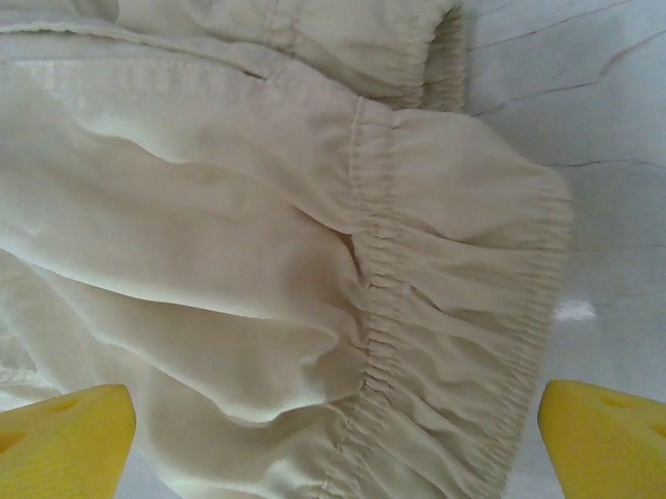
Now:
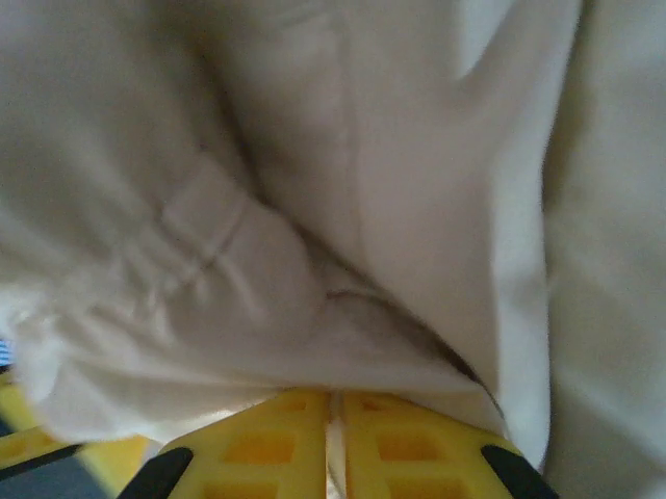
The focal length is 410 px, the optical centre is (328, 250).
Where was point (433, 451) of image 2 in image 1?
on the gripper
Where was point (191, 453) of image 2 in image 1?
on the gripper
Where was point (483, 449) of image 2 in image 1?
on the gripper
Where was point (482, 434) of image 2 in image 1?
on the gripper
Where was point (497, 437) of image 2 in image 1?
on the gripper
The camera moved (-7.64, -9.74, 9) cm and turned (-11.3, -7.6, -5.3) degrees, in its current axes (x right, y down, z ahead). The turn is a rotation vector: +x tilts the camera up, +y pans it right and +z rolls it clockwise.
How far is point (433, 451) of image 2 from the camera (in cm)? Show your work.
In image 1: it moves with the camera, so can't triangulate
Estimated depth ≈ 6.6 cm
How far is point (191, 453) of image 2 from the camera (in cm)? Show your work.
In image 1: it moves with the camera, so can't triangulate
Estimated depth ≈ 6.2 cm
